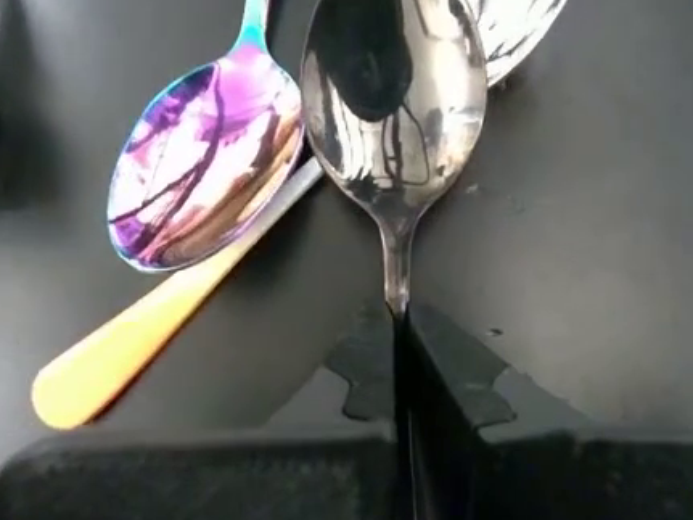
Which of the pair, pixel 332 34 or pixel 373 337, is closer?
pixel 373 337

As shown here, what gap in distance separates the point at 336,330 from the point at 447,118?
0.187ft

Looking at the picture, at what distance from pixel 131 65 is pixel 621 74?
13.7cm

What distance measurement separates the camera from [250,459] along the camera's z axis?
34 millimetres

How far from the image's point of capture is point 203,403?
131 millimetres

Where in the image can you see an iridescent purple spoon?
[206, 161]

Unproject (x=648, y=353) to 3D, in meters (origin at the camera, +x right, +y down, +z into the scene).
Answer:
(0.070, 0.022, 0.120)

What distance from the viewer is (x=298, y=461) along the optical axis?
0.113ft

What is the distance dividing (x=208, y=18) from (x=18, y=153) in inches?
2.69

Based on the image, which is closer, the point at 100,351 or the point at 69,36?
the point at 100,351

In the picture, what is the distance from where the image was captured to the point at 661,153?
127 millimetres

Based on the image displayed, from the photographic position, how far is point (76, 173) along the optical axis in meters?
0.147

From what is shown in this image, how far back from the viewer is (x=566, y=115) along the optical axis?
0.434 feet

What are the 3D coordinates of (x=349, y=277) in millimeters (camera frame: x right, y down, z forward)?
(1, 4, 132)

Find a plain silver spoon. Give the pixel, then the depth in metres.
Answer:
(396, 81), 0.111 metres

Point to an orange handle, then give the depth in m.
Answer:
(140, 356), 0.132 m

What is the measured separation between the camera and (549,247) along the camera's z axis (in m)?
0.127

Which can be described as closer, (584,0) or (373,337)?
(373,337)

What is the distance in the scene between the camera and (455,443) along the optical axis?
70 millimetres

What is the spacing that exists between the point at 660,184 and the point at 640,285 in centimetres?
2.6
